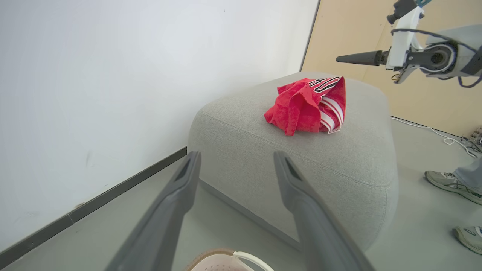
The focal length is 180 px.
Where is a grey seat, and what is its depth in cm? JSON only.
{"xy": [301, 161], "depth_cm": 39.5}
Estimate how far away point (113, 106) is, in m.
0.51
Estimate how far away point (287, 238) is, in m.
0.49
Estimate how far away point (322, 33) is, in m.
1.55
